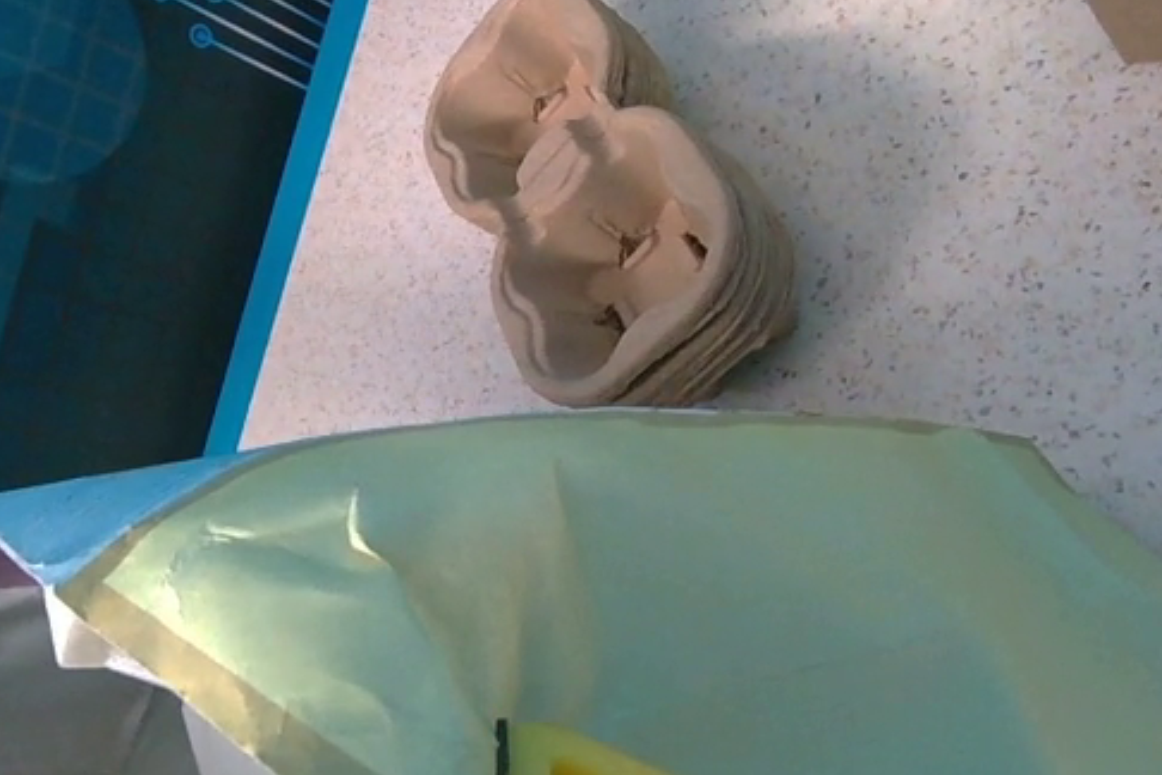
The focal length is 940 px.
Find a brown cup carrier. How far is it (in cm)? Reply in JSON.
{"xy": [644, 254], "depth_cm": 39.0}
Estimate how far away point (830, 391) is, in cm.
36.3
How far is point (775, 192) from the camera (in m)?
0.40
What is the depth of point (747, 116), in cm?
42.3
